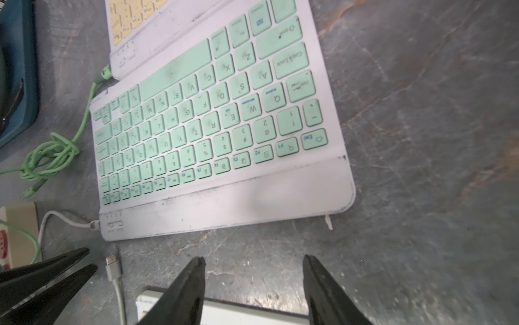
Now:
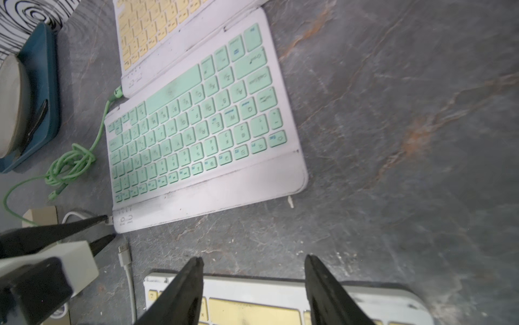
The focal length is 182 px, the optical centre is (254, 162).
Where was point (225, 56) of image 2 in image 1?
[245, 28]
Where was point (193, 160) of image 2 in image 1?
[199, 160]
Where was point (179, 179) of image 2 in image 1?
[181, 182]
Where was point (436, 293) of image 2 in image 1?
out of view
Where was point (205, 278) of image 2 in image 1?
[212, 305]
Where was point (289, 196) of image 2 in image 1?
[327, 215]
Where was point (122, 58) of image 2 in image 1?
[110, 30]
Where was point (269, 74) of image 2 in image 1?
[305, 53]
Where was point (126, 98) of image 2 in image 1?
[116, 80]
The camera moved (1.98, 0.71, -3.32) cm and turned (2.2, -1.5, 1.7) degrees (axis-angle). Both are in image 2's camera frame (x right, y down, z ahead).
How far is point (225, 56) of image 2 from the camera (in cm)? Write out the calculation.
Match in image 1: (245, 28)
Lens distortion: small, but non-square pixels can throw off triangulation
Depth: about 16.2 cm
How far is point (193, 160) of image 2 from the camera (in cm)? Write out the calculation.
Match in image 1: (199, 160)
Lens distortion: small
Without the rotation = (199, 160) rotated by (-2.2, 1.5, -1.7) degrees = (204, 169)
Disparity in x = 204 - 193 = 11 px
Pixels from centre = 204 - 254 = -50 px
Depth = (focal length * move right - pixels from centre * move ahead) / disparity = (182 * 1.98 - (-50) * (-3.32)) / 11 = (360.36 - 166) / 11 = 194.36 / 11 = 17.7 cm
